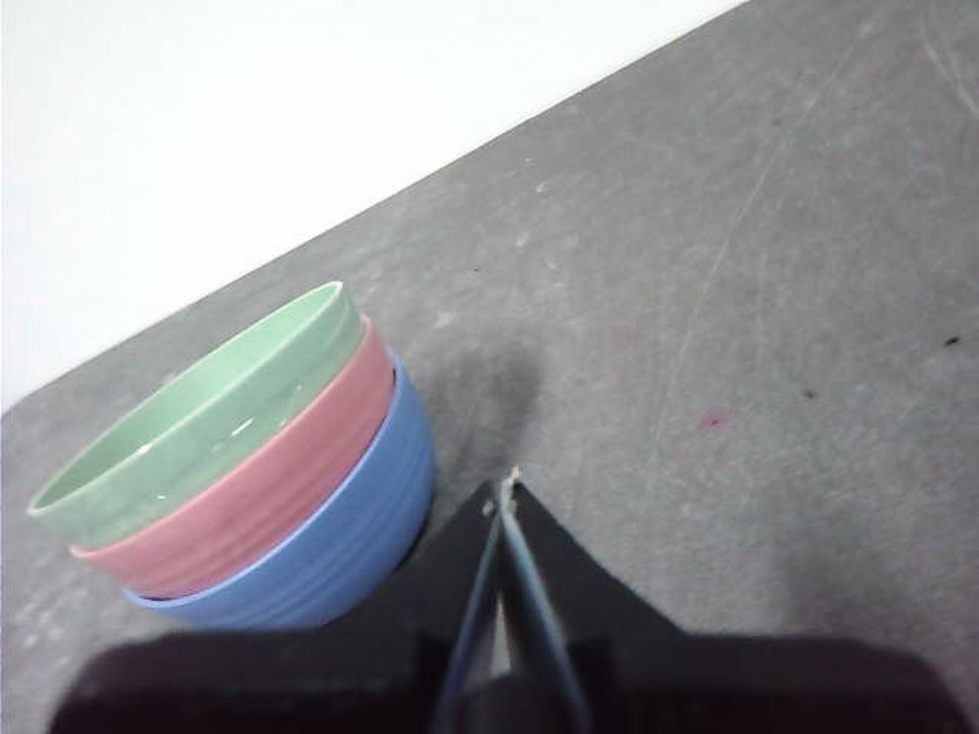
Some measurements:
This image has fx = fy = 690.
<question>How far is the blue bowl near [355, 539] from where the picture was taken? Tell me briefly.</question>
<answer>The blue bowl near [355, 539] sits about 0.277 metres away.</answer>
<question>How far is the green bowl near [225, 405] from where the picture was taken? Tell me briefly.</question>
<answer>The green bowl near [225, 405] sits about 0.227 metres away.</answer>
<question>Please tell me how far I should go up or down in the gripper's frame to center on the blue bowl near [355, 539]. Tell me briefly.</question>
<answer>Estimate: 0.093 metres down.</answer>
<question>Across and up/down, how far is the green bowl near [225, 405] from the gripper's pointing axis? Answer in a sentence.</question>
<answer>Move the gripper 0.090 metres to the left and 0.022 metres down.</answer>
